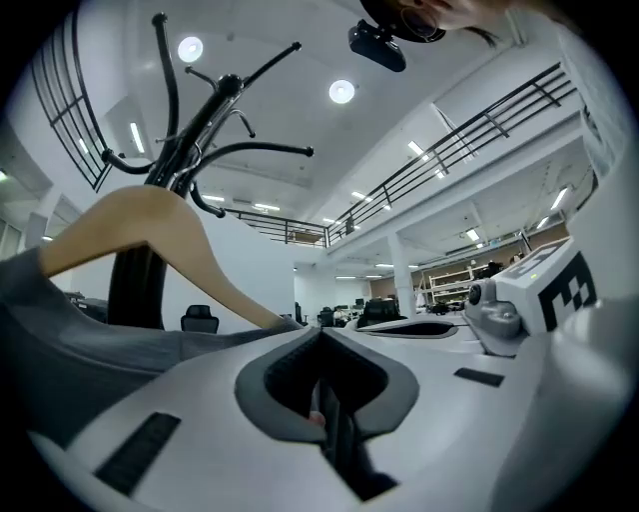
Input: State how much farther from the camera the spot at (267,131) is than the spot at (239,245). Use meters.
Output: 1.23 m.
Input: How much farther away does the spot at (262,187) sit than the spot at (292,295)? Use meters.
Output: 2.85 m.
Input: Between the spot at (213,191) and the spot at (408,310), which is nearer the lens?
Output: The spot at (408,310).
Input: What's the z-distance of the spot at (426,211) from the camera? Use meters.
Output: 2.45 m.
